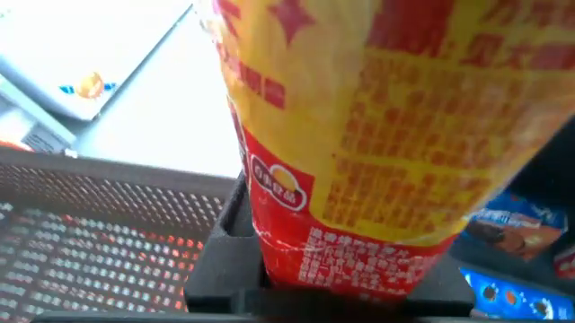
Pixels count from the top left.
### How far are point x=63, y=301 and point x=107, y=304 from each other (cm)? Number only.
4.9

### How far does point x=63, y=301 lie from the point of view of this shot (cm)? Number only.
29.2

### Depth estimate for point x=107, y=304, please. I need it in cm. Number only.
28.6

